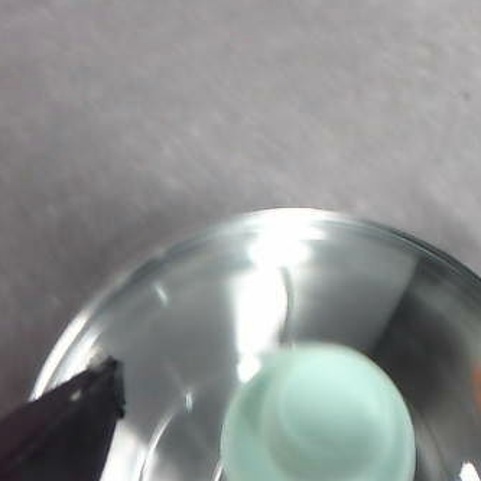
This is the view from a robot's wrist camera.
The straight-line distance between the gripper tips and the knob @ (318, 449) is 3 cm.
